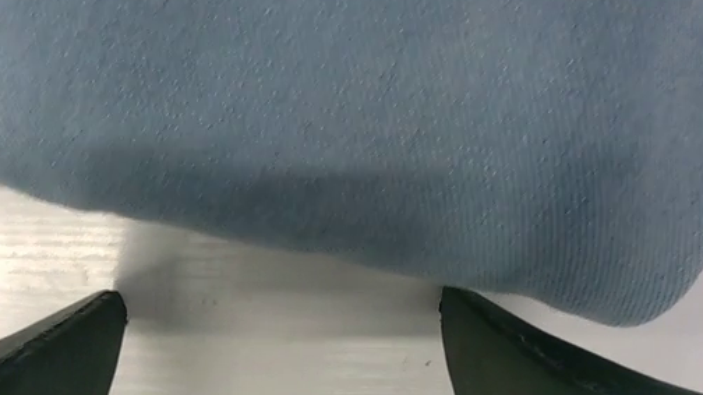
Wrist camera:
What is the current distance between the fingertips and the blue cloth @ (469, 88)? In millimetres, please. Just the number.
77
